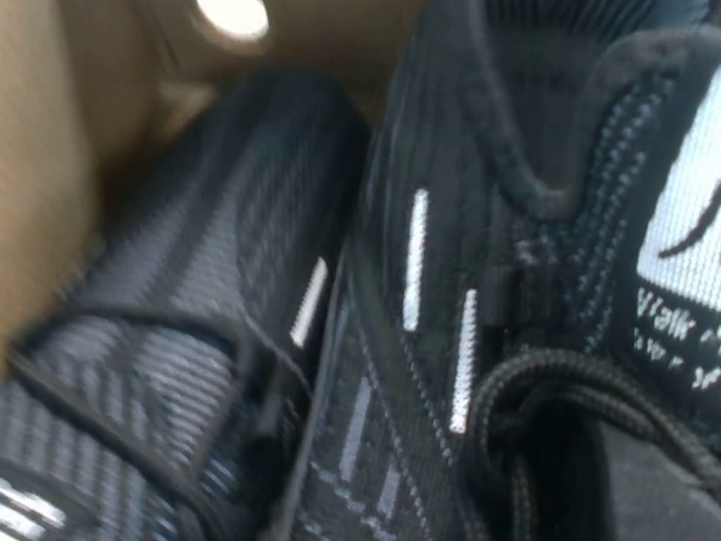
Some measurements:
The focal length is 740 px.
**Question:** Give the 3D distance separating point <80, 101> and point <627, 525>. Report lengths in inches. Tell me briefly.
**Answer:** About 8.3 in, straight-line.

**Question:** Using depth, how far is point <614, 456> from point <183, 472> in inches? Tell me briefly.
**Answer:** Around 3.2 in, point to point.

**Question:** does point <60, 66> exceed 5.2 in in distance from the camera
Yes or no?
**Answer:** yes

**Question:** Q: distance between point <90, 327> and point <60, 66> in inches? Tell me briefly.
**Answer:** roughly 3.9 in

